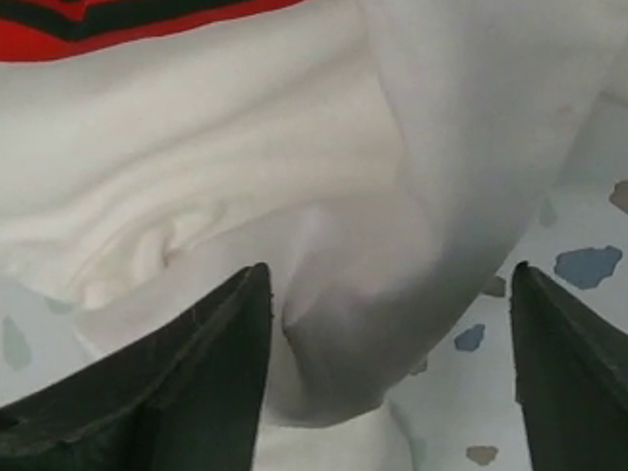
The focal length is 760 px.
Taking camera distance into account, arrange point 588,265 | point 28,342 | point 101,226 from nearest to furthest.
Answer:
point 588,265 < point 101,226 < point 28,342

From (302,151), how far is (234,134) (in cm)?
2.0

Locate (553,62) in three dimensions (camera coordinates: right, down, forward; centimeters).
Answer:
(4.0, -2.9, 12.1)

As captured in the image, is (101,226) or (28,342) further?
(28,342)

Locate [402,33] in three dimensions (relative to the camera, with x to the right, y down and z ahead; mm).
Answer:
(14, -32, 117)

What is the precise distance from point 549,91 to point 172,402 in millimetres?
78

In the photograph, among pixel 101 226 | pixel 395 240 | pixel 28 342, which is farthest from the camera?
pixel 28 342

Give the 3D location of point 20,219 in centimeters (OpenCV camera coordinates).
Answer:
(-9.3, -0.6, 25.2)

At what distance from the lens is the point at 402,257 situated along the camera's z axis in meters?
0.14

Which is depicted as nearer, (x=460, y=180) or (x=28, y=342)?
(x=460, y=180)

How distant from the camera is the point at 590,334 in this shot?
10.4cm

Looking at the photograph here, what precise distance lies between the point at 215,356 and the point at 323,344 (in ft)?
0.14

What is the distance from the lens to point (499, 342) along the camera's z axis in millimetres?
223

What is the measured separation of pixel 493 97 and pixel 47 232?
6.89 inches

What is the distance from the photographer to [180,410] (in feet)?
0.30

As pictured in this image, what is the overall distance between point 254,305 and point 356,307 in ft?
0.06

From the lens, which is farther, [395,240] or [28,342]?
[28,342]

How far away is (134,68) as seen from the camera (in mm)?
213

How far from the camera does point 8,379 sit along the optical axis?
30.2 cm

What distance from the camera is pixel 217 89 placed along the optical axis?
207 millimetres

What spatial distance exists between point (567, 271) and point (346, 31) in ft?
0.29

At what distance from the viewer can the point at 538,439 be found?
0.12 meters

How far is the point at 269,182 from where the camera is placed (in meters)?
0.22
